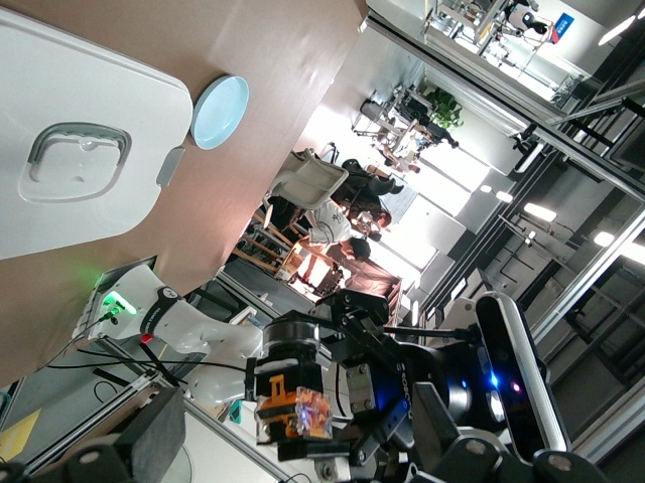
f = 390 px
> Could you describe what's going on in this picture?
The view is tilted sideways and shows a robotics workspace in a large, bright indoor space, with a white robot arm mounted beside a brown table. A white plastic container and a light blue round dish are on the table, and black mechanical parts with cables fill the foreground. People and chairs can be seen in the background.
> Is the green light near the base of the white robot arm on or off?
The green light is on.
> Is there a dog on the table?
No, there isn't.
> How far off is the point at column 297, row 412 from whoever took this picture?
From the viewpoint of this photo, the point at column 297, row 412 is 17.9 cm away.
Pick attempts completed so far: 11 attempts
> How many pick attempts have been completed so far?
11 attempts have been completed so far.
> How much distance separates the camera from the box at column 72, row 171?
The depth of the box at column 72, row 171 is 40.8 cm.
